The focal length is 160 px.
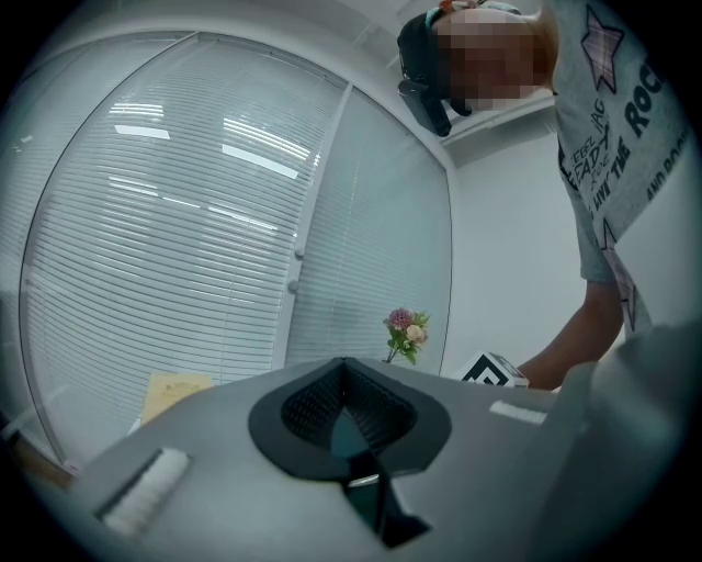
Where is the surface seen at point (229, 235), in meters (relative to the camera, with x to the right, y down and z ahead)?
(-0.351, -0.127, 0.410)

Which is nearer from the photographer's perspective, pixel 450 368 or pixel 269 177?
pixel 269 177

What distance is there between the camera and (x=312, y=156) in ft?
1.827

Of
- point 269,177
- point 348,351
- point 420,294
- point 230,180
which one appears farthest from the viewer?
point 420,294

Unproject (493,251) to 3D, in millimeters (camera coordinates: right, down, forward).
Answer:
(1131, -217, 1070)

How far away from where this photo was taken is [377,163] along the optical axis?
763 millimetres

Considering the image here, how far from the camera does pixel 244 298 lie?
43.0 centimetres

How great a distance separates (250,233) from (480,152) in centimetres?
238.9

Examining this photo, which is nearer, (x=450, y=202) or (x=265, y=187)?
(x=265, y=187)

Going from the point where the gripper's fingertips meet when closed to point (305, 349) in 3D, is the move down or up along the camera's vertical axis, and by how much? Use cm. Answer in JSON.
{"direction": "down", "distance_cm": 18.3}

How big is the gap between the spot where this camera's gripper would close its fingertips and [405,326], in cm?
37.6

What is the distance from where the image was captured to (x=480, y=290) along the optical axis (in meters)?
1.070

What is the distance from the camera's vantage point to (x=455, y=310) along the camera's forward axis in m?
1.098

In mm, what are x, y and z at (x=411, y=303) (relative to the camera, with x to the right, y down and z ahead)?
(321, 128, 834)

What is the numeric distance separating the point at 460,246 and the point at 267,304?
1.447 meters

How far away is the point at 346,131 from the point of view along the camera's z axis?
660 mm

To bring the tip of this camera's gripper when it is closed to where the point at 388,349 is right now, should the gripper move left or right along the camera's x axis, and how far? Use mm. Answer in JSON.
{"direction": "right", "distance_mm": 170}

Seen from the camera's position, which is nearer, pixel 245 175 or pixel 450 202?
pixel 245 175

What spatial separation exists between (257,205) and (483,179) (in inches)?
77.24

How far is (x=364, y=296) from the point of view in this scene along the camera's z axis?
66.4 centimetres

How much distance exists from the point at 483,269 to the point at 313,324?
4.308 ft

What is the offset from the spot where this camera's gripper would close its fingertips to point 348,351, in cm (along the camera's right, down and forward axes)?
(-1.8, 22.9, 50.0)

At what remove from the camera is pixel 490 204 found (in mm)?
1157

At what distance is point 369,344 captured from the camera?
667mm

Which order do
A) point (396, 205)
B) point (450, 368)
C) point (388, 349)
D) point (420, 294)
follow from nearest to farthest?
1. point (388, 349)
2. point (396, 205)
3. point (420, 294)
4. point (450, 368)

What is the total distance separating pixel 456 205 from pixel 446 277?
0.764 m

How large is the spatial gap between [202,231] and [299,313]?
385mm
